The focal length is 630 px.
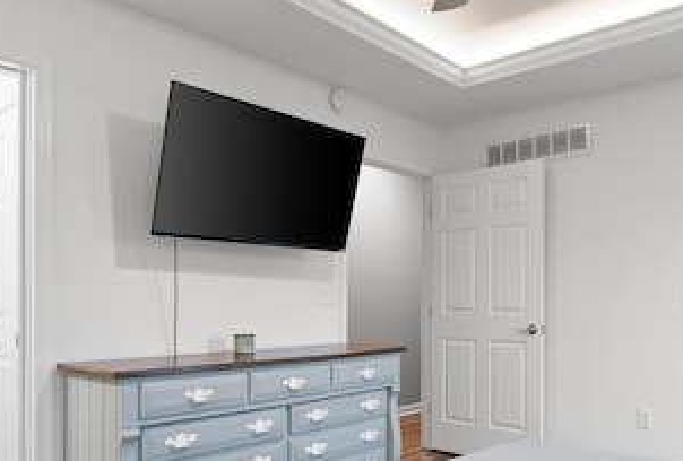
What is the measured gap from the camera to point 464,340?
4.43 m

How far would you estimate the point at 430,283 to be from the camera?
4.70m

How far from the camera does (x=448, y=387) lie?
448 cm

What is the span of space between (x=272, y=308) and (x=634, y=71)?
8.20 feet

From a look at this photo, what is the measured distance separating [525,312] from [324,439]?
1739mm

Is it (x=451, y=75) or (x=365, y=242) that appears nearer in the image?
(x=451, y=75)

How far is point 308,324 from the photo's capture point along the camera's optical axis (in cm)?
385

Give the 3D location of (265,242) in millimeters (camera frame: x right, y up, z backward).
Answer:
(-368, -86, -3404)

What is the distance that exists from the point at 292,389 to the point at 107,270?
987 mm

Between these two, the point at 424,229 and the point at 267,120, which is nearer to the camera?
the point at 267,120

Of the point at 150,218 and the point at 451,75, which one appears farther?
the point at 451,75

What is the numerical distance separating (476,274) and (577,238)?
2.52 feet

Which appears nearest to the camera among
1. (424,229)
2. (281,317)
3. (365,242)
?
(281,317)

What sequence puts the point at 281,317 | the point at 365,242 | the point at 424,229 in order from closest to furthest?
the point at 281,317 → the point at 424,229 → the point at 365,242

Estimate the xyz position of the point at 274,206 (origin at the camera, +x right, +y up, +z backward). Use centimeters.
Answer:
(-32, 10, -345)

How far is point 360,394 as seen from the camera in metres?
3.26

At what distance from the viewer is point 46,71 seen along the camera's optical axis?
294 centimetres

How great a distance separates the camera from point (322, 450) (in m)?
3.04

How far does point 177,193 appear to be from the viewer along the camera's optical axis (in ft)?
10.1

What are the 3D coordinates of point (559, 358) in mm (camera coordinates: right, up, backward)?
(1459, -856, -3969)

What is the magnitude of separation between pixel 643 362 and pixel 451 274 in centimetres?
150

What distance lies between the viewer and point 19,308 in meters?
2.87

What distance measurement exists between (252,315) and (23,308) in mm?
1110
